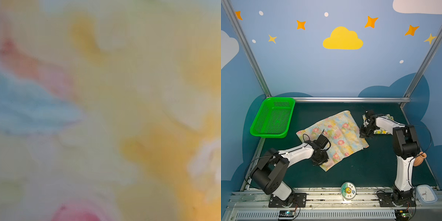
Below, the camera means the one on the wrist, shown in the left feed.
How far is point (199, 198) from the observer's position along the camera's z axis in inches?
3.09

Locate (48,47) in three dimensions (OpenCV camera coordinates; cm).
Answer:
(-1.4, -1.4, 7.0)

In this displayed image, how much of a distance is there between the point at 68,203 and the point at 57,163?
0.041 ft

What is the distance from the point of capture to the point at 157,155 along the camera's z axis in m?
0.076

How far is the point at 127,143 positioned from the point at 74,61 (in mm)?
25

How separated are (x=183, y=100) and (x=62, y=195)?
0.044m

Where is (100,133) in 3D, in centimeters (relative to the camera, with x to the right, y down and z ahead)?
(-0.2, 0.7, 7.5)

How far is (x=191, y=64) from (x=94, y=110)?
0.095 ft

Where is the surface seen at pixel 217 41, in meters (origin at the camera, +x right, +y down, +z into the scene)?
(0.028, -0.016, 0.064)

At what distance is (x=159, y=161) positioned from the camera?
0.250 feet

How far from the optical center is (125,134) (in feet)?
0.246

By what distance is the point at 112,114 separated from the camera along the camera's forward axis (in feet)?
0.242

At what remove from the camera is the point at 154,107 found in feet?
0.235

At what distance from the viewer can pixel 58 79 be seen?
72 mm

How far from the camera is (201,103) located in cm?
7.0

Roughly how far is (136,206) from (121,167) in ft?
0.045

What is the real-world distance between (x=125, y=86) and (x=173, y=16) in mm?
21

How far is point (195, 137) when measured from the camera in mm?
73
